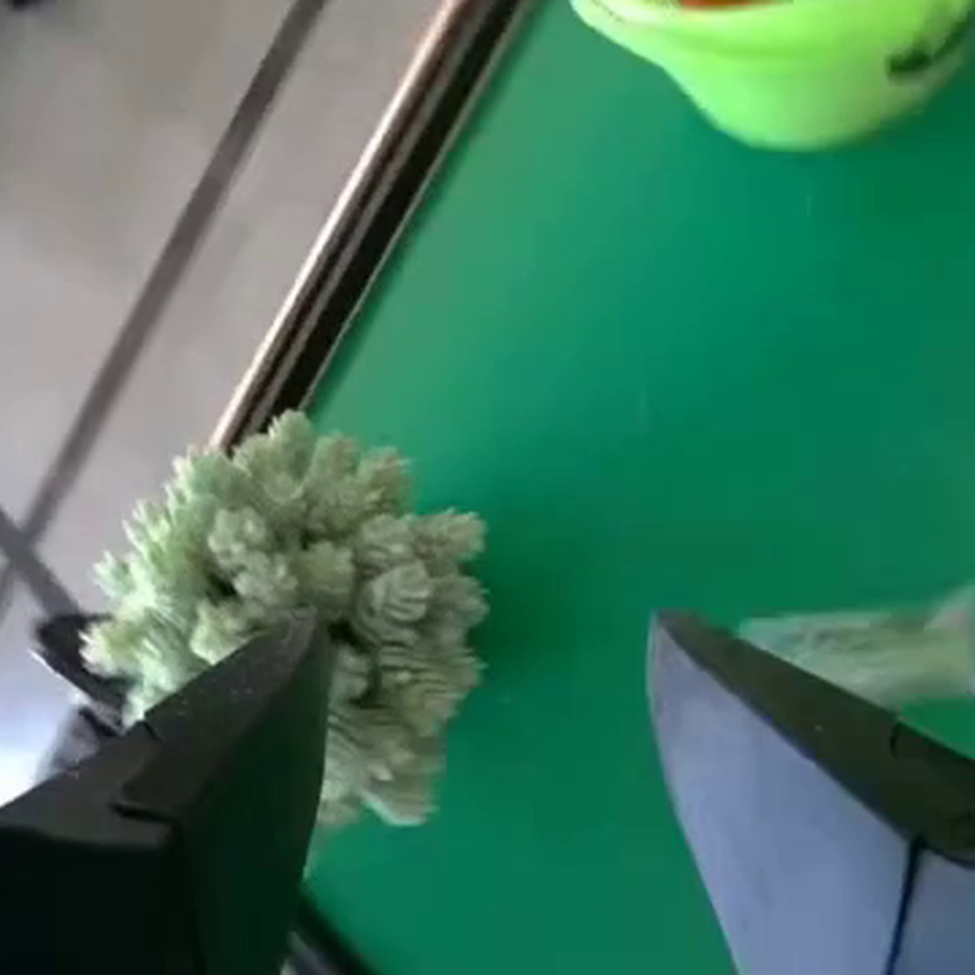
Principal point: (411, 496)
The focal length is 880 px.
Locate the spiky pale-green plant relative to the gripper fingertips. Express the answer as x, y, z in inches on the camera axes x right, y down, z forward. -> (-2.1, -0.3, 7.0)
